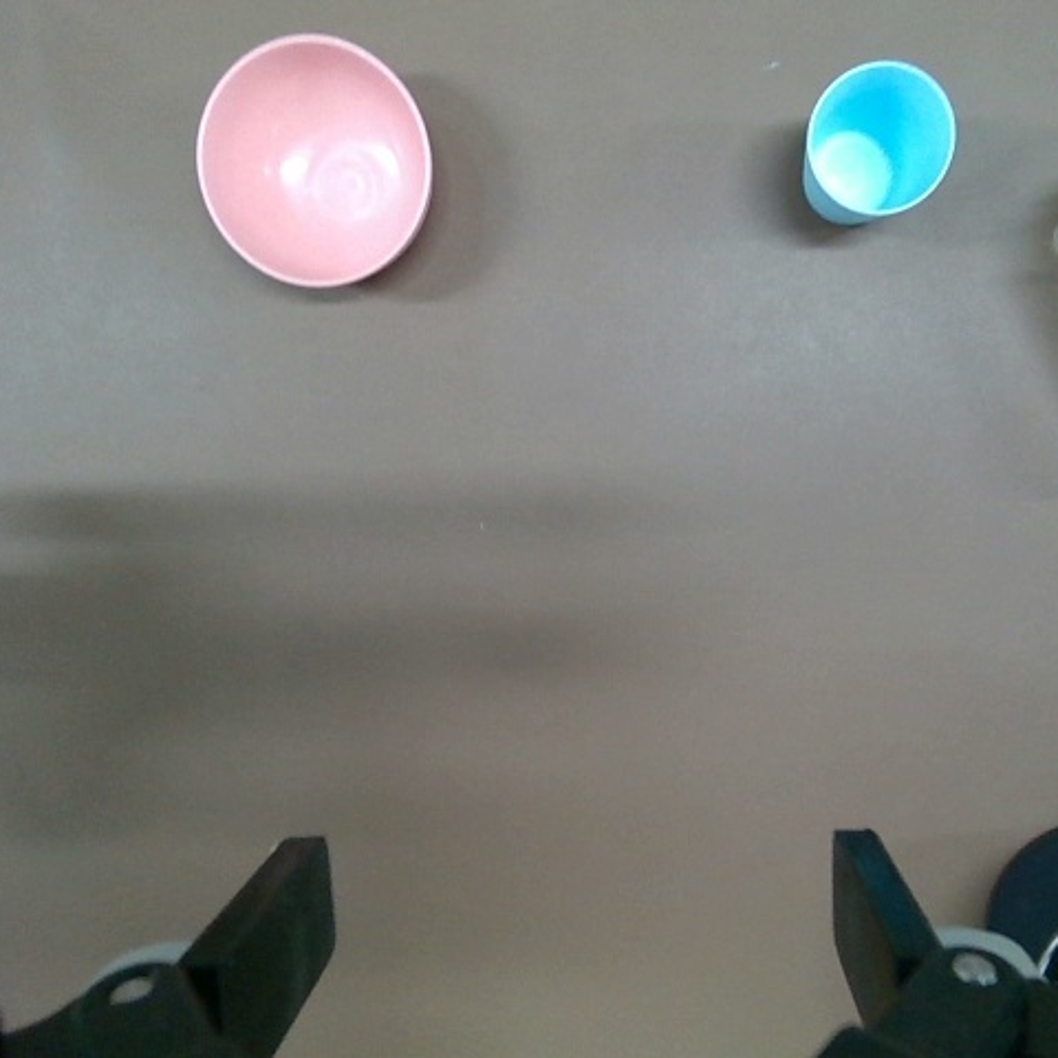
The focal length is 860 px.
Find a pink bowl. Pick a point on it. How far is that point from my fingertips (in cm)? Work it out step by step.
Where the fingertips would meet: at (586, 843), depth ≈ 16.4 cm
Pink bowl: at (311, 142), depth ≈ 50.6 cm
Forward = object depth - fingertip depth = 50.6 - 16.4 = 34.2 cm
Right of the fingertips ≈ -18.7 cm
Down from the fingertips ≈ -29.3 cm
Distance = √(forward² + right² + down²) = √(34.2² + (-18.7)² + (-29.3)²) = 48.8 cm
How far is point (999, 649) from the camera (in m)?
0.563
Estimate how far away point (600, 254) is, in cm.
53.0
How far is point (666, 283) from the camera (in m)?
0.532
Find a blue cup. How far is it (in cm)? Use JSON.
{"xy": [880, 144], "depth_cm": 50.8}
